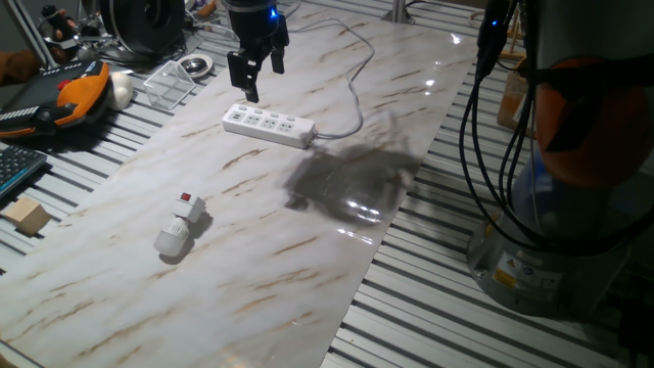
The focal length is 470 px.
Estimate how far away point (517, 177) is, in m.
0.699
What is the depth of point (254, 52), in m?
0.759
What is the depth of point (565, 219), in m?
0.651
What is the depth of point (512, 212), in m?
0.691
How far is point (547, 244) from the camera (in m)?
0.665
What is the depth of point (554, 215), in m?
0.655
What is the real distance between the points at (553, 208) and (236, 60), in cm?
51.6
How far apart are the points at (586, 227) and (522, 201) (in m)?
0.087
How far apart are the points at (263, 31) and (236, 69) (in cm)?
7.2
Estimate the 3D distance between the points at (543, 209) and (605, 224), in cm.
8.5
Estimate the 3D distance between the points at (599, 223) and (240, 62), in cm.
57.1
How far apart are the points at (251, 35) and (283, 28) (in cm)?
10.1
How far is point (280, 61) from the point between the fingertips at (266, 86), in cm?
5.1
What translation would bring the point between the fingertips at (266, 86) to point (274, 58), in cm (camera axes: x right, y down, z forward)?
1.4, -5.1, 0.4
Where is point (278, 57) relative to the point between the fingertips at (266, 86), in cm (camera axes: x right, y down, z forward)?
2.2, -5.1, -0.2
